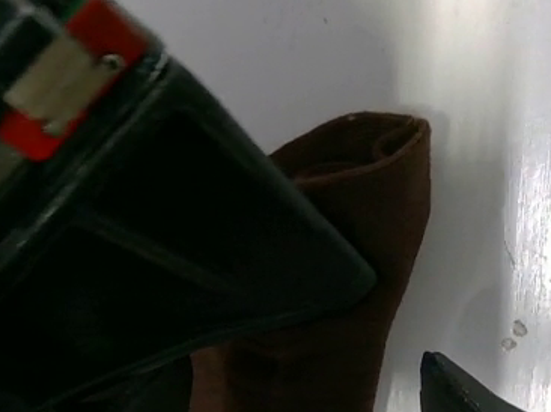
<question>Can you tell how far the dark brown knitted sock @ (x=291, y=393) is from the camera in inches? A rough figure will do. Don't use digits.</question>
<answer>six inches</answer>
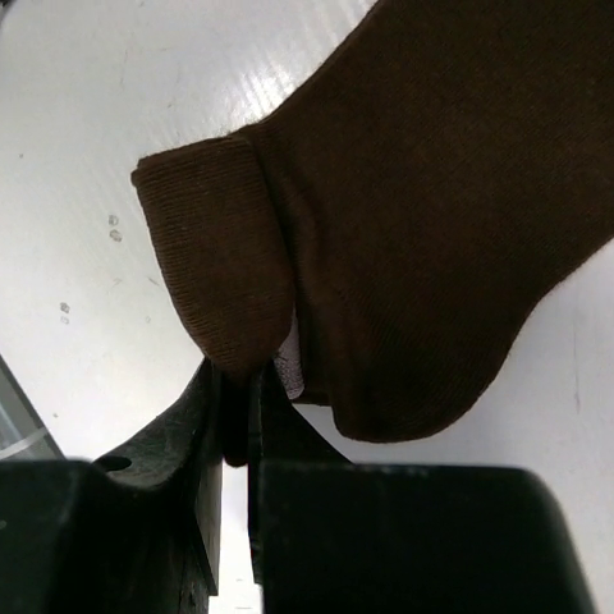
<question>Can you tell how far the brown sock @ (x=468, y=147) is from the camera in inches? A rough figure will do. Don't use digits.</question>
<answer>five inches</answer>
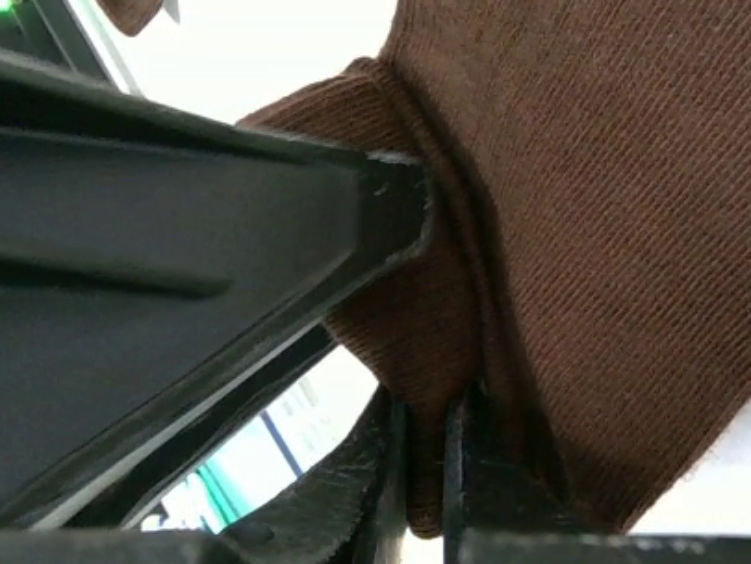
<question>Can you tell how far the dark brown knitted sock @ (x=724, y=91) is from the camera in inches? A rough figure will do. Don't use digits.</question>
<answer>three inches</answer>
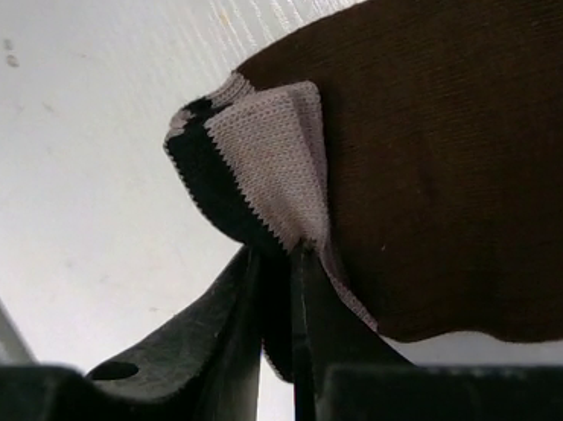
<question>Can you tell how far the dark brown knitted sock @ (x=550, y=113) is from the camera in inches? A rough figure will do. Don't use digits.</question>
<answer>five inches</answer>
